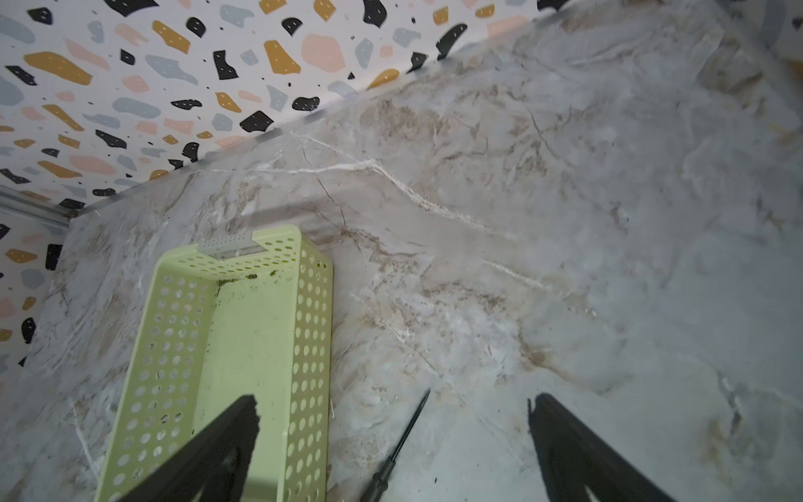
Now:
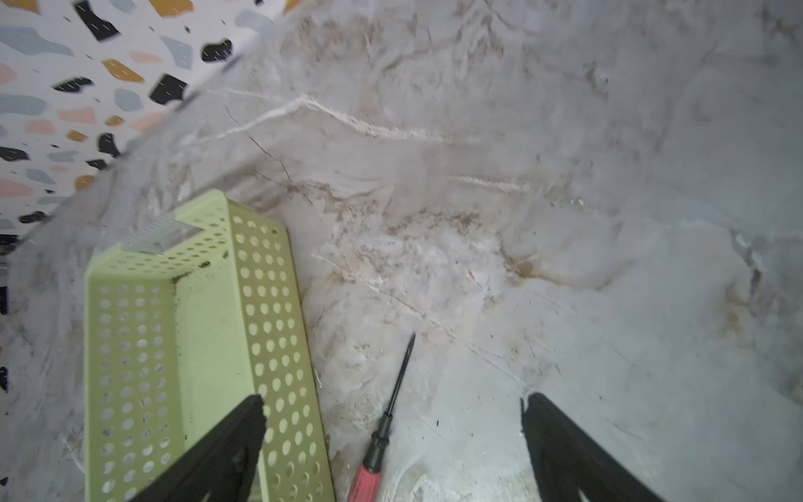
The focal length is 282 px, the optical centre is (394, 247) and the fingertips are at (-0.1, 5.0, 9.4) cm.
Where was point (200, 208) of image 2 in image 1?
[276, 236]
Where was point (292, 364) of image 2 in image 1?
[317, 389]
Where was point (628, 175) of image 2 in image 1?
[636, 300]
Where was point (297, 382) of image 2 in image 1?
[317, 407]
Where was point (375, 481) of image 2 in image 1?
out of view
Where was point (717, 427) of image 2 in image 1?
out of view
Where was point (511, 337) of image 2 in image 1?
[516, 416]
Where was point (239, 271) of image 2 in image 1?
[297, 297]
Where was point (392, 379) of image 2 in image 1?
[401, 427]
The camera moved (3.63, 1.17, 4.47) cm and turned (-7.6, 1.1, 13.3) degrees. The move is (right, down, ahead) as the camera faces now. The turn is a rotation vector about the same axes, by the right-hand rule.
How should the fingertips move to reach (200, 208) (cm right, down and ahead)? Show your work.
Same point in image 1: (276, 236)
Lens distortion: small
Corrected for the turn = (276, 236) rotated by (7.6, -1.1, -13.3) degrees = (265, 227)
Parallax in x = 265 - 200 = 65 px
Pixels from centre = 265 - 394 = -129 px
Depth = (focal length · move right - pixels from centre · move ahead) / parallax = (282 · 3.63 - (-129) · 4.47) / 65 = (1023.66 - (-576.63)) / 65 = 1600.29 / 65 = 24.6 cm
Right of the camera ≈ -16.9 cm
Down from the camera ≈ -3.2 cm
Offset = (right, down, depth) - fingertips = (-16.9, -3.2, 24.6) - (-0.1, 5.0, 9.4) = (-16.8, -8.2, 15.2) cm
Between the fingers? no
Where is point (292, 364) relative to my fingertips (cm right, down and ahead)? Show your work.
Same point in image 1: (317, 389)
Lens distortion: small, but non-square pixels can throw off triangulation
Depth by eye ≈ 25.5 cm
Right of the camera ≈ -9.2 cm
Down from the camera ≈ 9.9 cm
Offset = (right, down, depth) - fingertips = (-9.2, 9.9, 25.5) - (-0.1, 5.0, 9.4) = (-9.1, 4.9, 16.1) cm
Between the fingers? no
